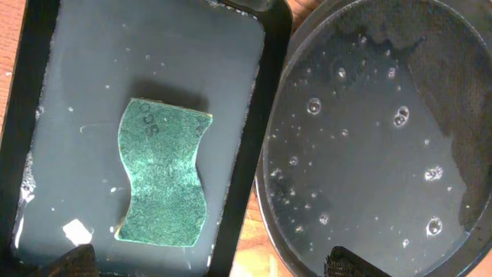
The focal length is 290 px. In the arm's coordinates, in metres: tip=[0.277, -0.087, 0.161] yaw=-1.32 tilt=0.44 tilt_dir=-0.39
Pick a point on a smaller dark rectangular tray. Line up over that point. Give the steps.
Smaller dark rectangular tray: at (60, 79)
Going straight down, the gripper lands at: (164, 182)
Gap right in the image ~ -0.079 m
Gap up in the image ~ 0.082 m
Image right, in the arm's axes = (cos(yaw), sin(yaw)) = (cos(-1.32), sin(-1.32)) = (0.248, -0.969)
Image up, in the arm's axes = (-sin(yaw), cos(yaw)) = (0.969, 0.248)
Move = gap right * image right + gap up * image up = -0.079 * (0.248, -0.969) + 0.082 * (0.969, 0.248) = (0.060, 0.097) m
Goal = tip + move = (0.277, -0.087) + (0.060, 0.097) = (0.337, 0.010) m
Distance to move = sqrt(0.060**2 + 0.097**2) = 0.114 m
Already lined up (within 0.02 m)? 0.114 >= 0.02, so no
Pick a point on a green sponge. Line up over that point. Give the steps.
Green sponge: at (161, 172)
Going straight down, the gripper lands at: (164, 182)
Gap right in the image ~ -0.002 m
Gap up in the image ~ 0.009 m
Image right, in the arm's axes = (cos(yaw), sin(yaw)) = (cos(-1.32), sin(-1.32)) = (0.248, -0.969)
Image up, in the arm's axes = (-sin(yaw), cos(yaw)) = (0.969, 0.248)
Move = gap right * image right + gap up * image up = -0.002 * (0.248, -0.969) + 0.009 * (0.969, 0.248) = (0.008, 0.004) m
Goal = tip + move = (0.277, -0.087) + (0.008, 0.004) = (0.285, -0.083) m
Distance to move = sqrt(0.008**2 + 0.004**2) = 0.009 m
Already lined up (within 0.02 m)? 0.009 < 0.02, so yes
